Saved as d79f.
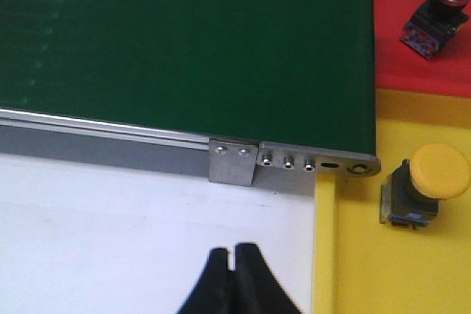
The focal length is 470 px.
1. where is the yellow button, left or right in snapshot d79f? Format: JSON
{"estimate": "right"}
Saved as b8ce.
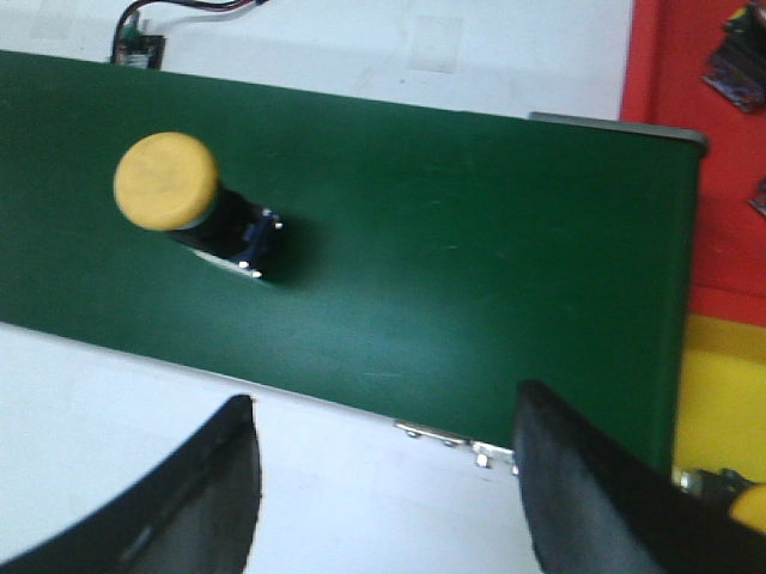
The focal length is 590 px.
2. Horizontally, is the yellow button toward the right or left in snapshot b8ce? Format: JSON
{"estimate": "left"}
